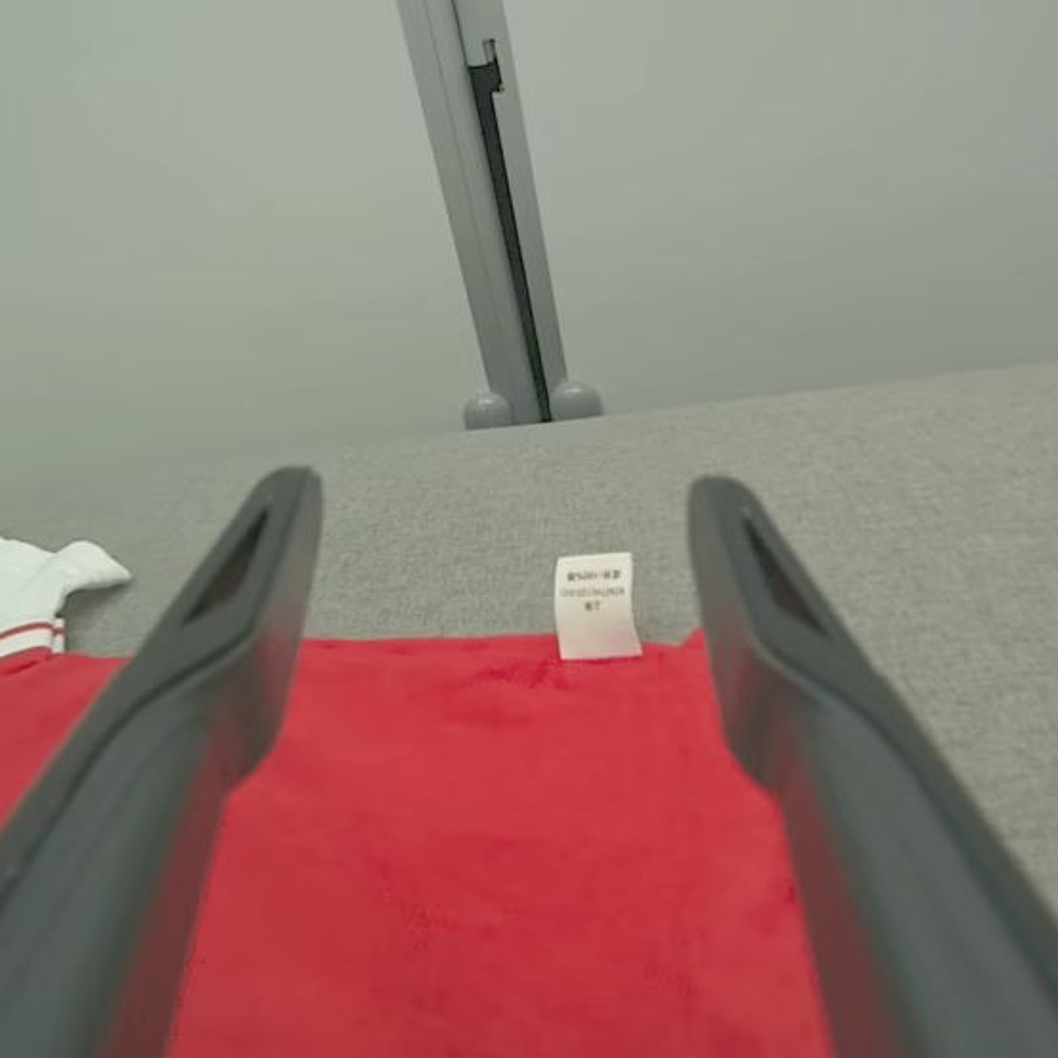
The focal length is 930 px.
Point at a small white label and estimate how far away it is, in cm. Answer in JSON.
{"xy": [592, 576], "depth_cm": 27.6}
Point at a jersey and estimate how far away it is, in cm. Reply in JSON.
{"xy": [498, 959], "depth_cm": 20.7}
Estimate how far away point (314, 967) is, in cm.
21.3
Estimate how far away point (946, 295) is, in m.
0.656
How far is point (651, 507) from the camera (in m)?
0.355
